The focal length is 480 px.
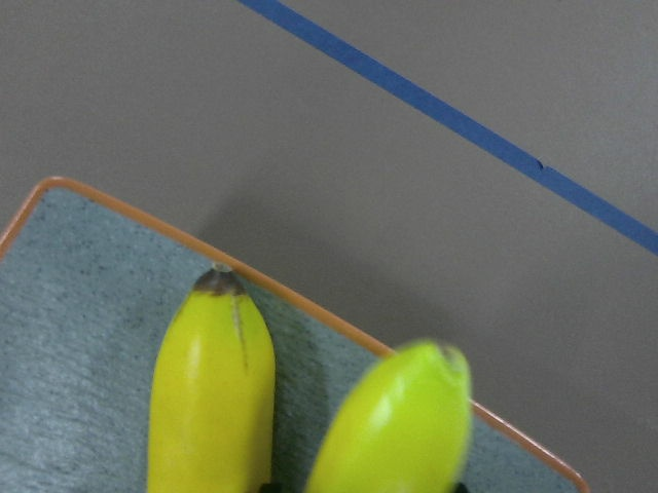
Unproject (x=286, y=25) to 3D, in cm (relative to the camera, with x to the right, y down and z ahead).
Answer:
(-2.0, -10.5, 22.4)

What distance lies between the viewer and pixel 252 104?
221 mm

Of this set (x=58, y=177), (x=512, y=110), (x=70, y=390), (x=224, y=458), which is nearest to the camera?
(x=224, y=458)

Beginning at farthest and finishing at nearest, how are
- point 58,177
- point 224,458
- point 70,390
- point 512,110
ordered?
point 512,110
point 58,177
point 70,390
point 224,458

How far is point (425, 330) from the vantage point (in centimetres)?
22.5

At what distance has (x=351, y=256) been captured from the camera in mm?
222

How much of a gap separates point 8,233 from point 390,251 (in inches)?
5.89

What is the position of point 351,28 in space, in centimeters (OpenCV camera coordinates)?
(1.1, -10.5, 22.7)

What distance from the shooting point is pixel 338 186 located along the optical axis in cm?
22.3

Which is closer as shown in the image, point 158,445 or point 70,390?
point 158,445

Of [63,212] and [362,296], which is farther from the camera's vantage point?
[362,296]

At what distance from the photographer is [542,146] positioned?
235 millimetres

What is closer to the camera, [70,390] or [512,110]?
[70,390]

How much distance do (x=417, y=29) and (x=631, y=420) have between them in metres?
0.219

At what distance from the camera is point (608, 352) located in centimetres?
23.4

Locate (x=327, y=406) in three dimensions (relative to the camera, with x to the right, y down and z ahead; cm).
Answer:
(-0.1, 5.5, 16.7)

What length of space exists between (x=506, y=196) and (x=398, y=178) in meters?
0.054

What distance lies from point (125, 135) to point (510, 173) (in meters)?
0.181

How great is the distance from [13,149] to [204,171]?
82 mm

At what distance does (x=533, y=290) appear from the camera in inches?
9.10

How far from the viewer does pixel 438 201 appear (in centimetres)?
22.8

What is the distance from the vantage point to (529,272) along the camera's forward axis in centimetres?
23.1

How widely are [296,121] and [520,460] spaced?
16.6cm
